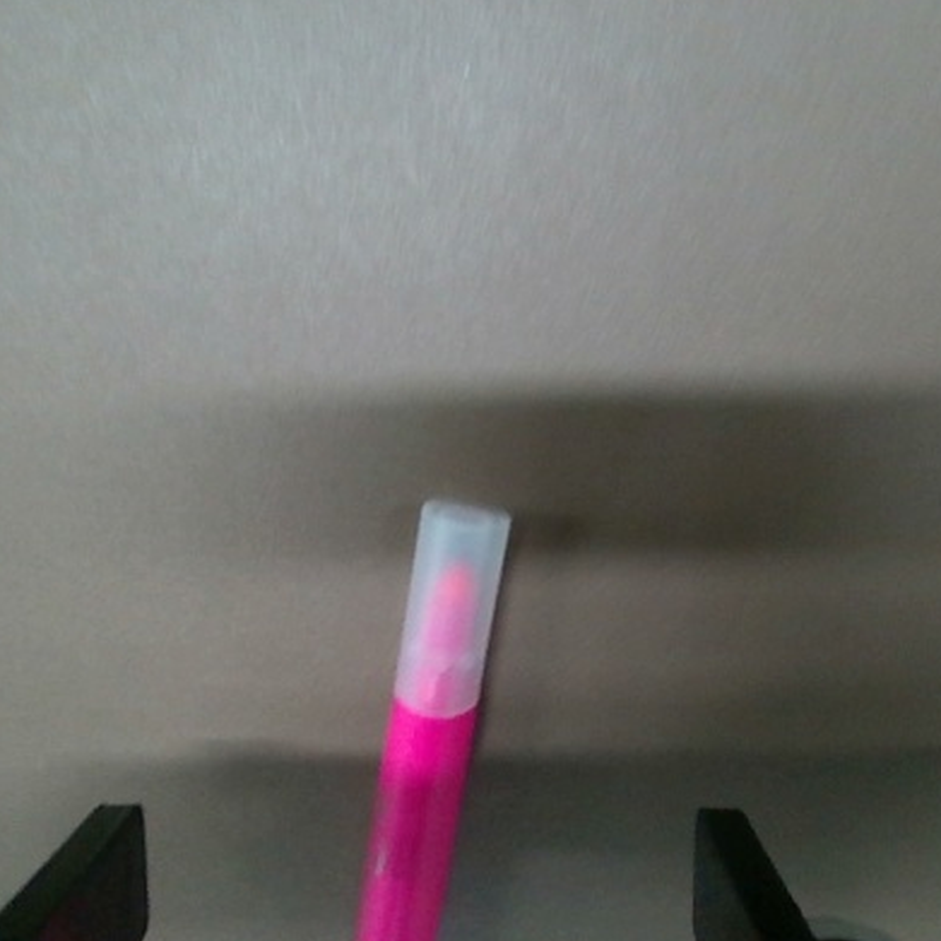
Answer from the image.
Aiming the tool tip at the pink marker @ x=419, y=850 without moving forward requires 0.1 cm left and 0.5 cm down.
